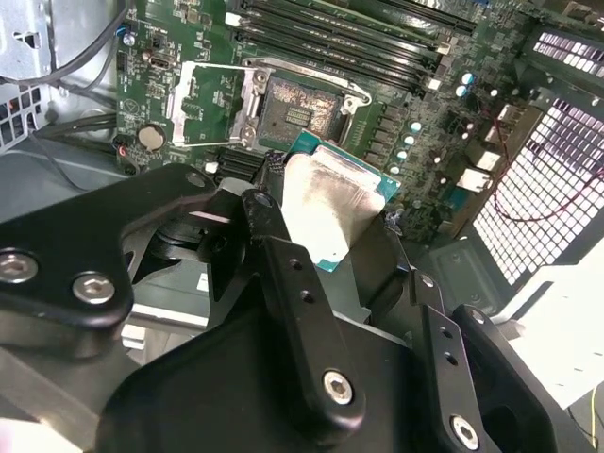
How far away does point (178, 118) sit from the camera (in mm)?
301

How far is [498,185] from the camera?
0.292 metres

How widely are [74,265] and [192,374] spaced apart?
0.027 m

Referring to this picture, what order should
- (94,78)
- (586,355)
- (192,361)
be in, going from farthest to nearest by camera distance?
(586,355)
(94,78)
(192,361)

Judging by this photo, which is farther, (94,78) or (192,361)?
(94,78)

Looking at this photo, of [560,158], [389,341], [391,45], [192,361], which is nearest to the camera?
[192,361]

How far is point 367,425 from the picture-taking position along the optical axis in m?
0.065

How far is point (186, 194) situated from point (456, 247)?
0.878ft

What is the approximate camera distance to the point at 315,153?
0.137 m

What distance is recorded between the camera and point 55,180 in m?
0.300

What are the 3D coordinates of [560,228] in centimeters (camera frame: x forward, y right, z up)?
(22.5, 15.8, -0.2)

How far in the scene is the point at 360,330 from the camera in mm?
87

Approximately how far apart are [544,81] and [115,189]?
29.5cm

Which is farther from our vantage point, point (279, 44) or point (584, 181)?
point (279, 44)

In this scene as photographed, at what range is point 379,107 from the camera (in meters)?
0.296

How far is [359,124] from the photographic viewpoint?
0.999 feet

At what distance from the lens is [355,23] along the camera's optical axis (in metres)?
0.260

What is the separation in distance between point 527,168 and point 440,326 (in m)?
0.223

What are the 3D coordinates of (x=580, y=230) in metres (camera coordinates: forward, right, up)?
(0.207, 0.157, -0.003)

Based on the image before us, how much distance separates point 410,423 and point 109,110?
338 mm

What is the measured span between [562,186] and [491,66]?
10.7 cm

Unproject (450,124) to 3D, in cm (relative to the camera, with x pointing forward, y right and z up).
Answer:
(29.9, 12.1, 8.1)

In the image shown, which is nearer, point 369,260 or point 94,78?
point 369,260
